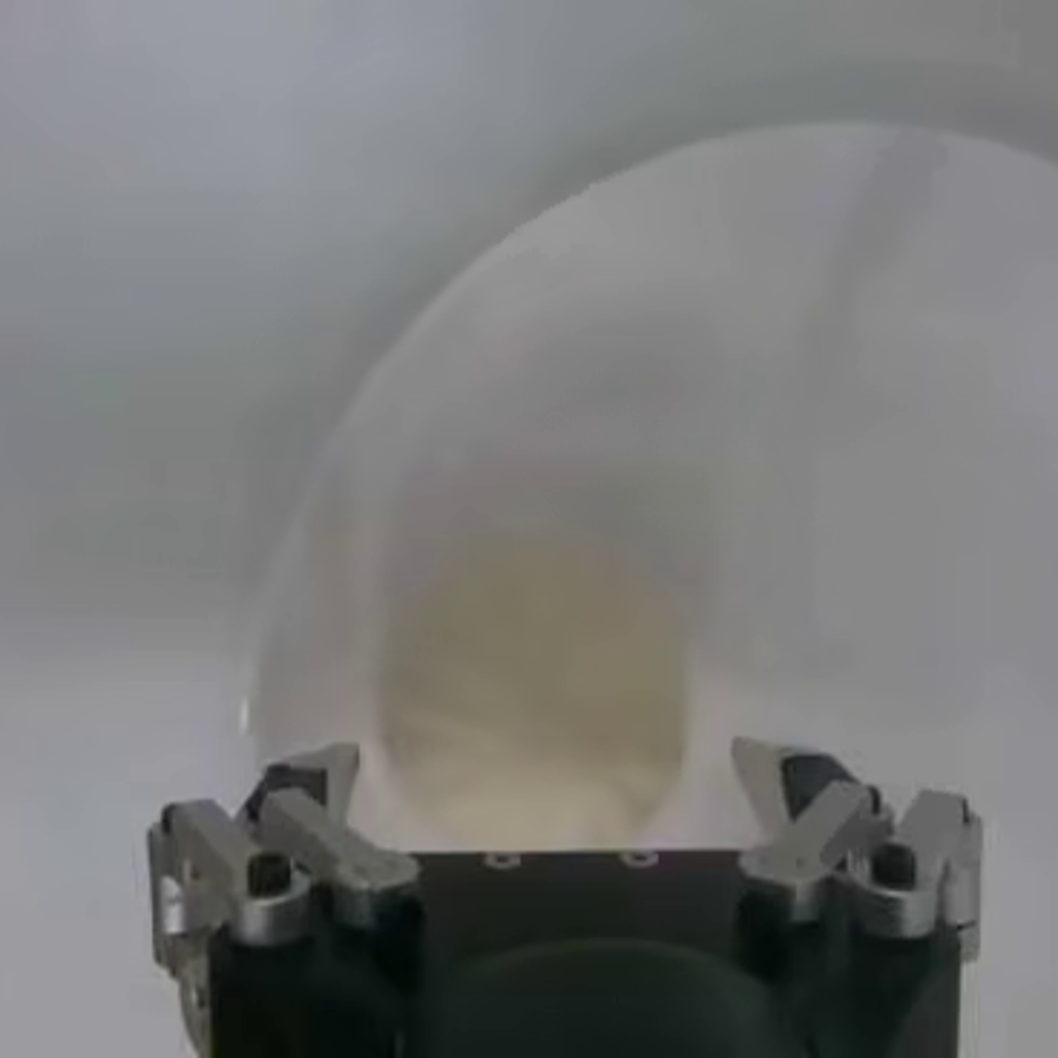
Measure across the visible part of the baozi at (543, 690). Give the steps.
Real size ≈ 8.0 cm
Opposite edges: (383, 690), (685, 690)
Size in pixels = 685 - 383 = 302 px
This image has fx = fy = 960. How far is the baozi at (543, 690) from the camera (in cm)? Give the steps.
Depth = focal length · real size / size in pixels = 960 · 8.0 / 302 = 25.4 cm
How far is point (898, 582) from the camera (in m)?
0.261
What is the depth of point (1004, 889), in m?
0.273
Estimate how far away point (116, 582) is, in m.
0.240
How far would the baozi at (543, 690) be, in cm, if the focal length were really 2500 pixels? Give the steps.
Depth = focal length · real size / size in pixels = 2500 · 8.0 / 302 = 66.2 cm
